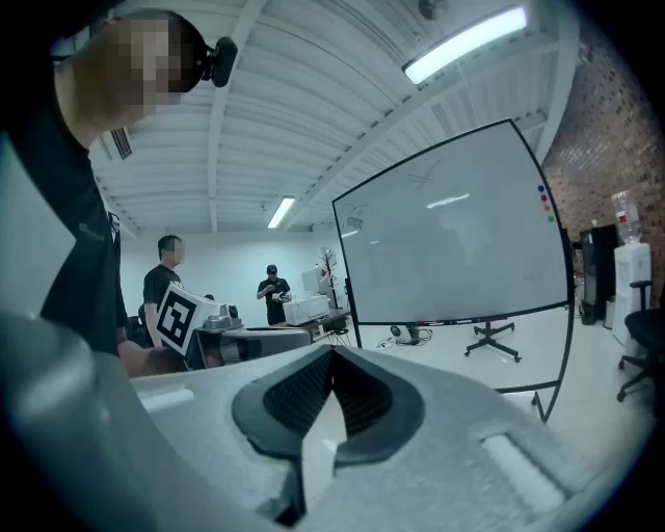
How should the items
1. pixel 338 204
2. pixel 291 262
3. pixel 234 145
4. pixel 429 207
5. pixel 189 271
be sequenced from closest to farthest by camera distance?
pixel 429 207
pixel 338 204
pixel 234 145
pixel 189 271
pixel 291 262

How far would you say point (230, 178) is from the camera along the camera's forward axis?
193.6 cm

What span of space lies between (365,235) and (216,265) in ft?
11.031

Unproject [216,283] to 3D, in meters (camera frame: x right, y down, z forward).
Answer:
(-2.467, 0.341, 2.870)

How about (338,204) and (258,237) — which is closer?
(338,204)

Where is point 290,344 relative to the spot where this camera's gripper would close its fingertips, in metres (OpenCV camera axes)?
(-0.043, 0.037, 0.063)

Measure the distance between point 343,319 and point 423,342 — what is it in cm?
192.6

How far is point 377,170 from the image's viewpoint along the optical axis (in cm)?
257.0

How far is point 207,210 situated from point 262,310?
238.1 cm

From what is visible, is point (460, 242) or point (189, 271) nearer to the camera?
point (460, 242)

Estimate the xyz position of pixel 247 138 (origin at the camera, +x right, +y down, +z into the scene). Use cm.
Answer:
(-99.7, -149.7, 139.4)

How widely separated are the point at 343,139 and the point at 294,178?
3.357ft

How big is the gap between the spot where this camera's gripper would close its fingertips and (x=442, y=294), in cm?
79.9

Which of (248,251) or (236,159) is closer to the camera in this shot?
(236,159)

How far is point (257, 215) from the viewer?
3.277 m

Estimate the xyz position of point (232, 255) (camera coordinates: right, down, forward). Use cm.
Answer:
(-227.4, -26.9, 317.5)

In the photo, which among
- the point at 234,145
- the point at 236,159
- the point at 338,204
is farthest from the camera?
the point at 236,159

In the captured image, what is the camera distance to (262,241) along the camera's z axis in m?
3.659

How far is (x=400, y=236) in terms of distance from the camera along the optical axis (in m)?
0.809

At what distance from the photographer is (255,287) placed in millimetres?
3329

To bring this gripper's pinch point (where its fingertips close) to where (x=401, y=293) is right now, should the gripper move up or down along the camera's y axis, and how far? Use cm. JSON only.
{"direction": "down", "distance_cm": 9.5}

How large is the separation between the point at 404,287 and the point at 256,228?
3774 millimetres

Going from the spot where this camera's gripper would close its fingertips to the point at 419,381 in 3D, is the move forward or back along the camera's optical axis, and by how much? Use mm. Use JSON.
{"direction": "back", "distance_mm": 48}

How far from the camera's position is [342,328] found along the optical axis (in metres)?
3.444

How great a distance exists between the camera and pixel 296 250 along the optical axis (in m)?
4.150

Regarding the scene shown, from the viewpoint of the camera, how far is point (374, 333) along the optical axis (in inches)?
107.27

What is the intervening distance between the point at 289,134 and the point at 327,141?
51.9 centimetres
